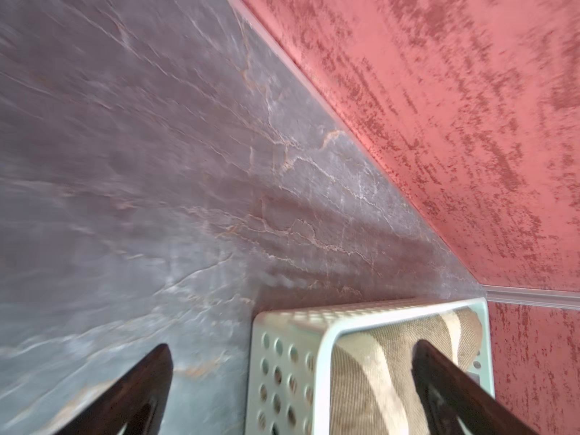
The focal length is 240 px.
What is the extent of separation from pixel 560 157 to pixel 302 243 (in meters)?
0.307

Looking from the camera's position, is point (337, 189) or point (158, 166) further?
point (337, 189)

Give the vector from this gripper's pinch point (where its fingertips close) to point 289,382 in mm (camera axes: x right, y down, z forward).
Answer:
(-2, 40, 46)

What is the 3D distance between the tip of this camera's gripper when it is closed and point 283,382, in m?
0.066

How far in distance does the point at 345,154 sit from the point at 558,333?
73.5 cm

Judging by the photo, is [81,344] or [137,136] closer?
[81,344]

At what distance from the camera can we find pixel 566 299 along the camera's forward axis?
581mm

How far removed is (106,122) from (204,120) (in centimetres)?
6.0

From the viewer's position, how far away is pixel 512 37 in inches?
7.52

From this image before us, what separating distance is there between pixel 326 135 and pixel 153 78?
0.171m

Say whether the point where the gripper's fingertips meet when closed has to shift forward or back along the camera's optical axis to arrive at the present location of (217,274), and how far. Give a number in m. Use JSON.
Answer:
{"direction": "forward", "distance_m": 0.078}

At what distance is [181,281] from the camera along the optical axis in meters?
0.158

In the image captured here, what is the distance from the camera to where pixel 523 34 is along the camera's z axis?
7.39 inches

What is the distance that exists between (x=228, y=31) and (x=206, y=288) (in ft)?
0.624

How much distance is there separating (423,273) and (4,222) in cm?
46.7

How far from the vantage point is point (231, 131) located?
0.192 m

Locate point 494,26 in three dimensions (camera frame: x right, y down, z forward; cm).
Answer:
(16.2, -14.1, 18.9)

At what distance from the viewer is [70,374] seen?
12.0 centimetres

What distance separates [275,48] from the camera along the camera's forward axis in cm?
23.1

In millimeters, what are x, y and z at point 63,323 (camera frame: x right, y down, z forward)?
(-110, 48, 120)

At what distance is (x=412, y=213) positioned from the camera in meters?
0.401

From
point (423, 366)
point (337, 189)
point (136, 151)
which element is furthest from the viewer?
point (337, 189)

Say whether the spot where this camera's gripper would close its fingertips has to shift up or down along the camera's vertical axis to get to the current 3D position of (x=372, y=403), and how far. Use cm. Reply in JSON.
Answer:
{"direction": "down", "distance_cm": 6.7}

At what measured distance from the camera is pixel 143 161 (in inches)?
5.90

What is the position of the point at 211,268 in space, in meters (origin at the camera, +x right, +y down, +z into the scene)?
(-0.055, 0.033, 0.171)

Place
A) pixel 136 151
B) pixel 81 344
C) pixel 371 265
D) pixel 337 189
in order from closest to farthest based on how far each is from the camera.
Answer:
pixel 81 344
pixel 136 151
pixel 337 189
pixel 371 265
